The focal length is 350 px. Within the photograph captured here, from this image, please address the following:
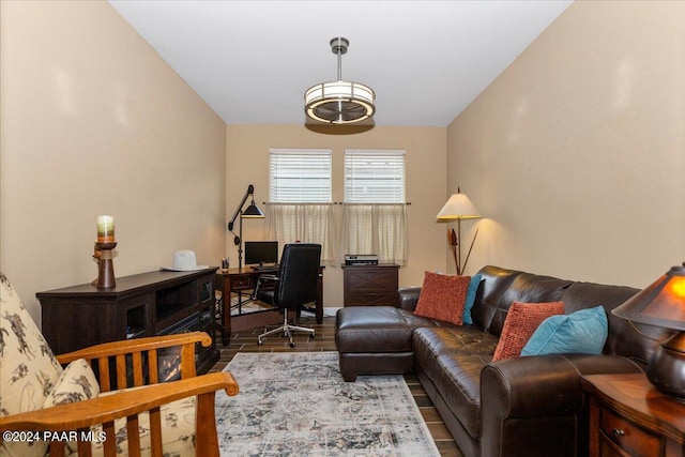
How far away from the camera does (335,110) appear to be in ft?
9.37

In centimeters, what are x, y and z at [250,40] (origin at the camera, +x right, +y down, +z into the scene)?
(-75, -154, 287)

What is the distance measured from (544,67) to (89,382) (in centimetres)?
349

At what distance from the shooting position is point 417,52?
10.2 feet

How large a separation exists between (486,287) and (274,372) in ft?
6.40

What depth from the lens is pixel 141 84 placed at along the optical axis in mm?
2840

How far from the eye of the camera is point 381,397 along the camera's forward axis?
250 cm

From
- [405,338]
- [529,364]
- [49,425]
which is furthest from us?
[405,338]

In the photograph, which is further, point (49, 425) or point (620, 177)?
point (620, 177)

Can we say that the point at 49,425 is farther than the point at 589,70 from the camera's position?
No

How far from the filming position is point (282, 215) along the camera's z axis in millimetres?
5055

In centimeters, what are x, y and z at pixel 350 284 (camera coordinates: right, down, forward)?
(11, 74, 468)

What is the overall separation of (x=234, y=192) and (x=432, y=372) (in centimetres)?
388

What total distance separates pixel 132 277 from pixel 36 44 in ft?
4.85

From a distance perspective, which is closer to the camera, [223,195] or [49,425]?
[49,425]

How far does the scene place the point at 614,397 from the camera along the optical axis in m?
1.20

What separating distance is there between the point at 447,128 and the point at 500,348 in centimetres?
402

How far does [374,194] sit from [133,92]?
329 centimetres

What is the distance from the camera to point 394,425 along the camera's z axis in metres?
2.14

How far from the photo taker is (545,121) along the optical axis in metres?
2.75

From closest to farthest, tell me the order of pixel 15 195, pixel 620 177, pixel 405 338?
pixel 15 195 < pixel 620 177 < pixel 405 338

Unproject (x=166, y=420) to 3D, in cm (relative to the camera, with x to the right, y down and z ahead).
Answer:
(-66, 72, 131)

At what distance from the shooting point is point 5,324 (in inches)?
47.2
